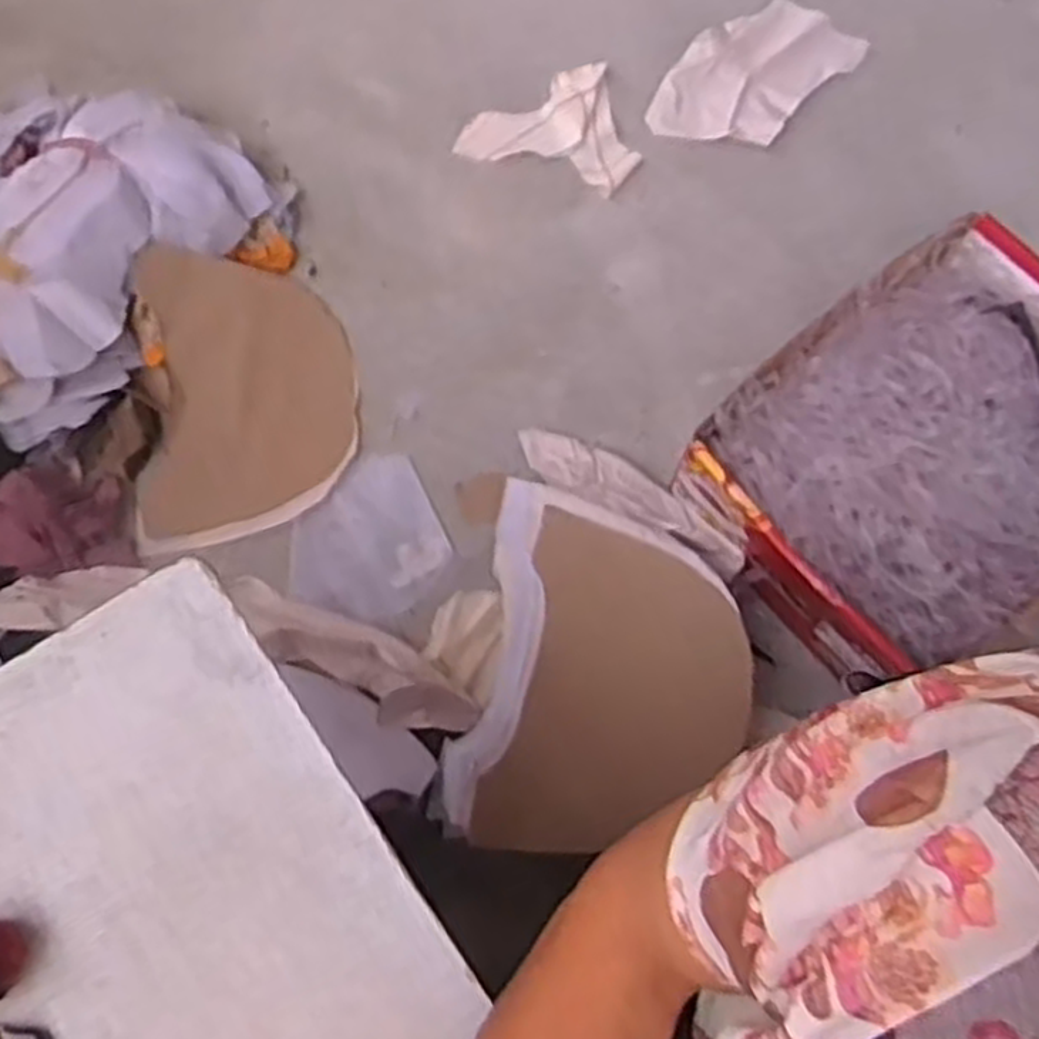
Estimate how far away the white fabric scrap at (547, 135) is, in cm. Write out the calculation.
Edges: (453, 153), (640, 154)
Actual span ~ 20.3 cm
Apparent span = sqrt((640 - 453)**2 + (154 - 153)**2) = 187 px
Focal length ~ 1040 px
Depth = focal length * actual span / apparent span = 1040 * 20.3 / 187 = 112.9 cm
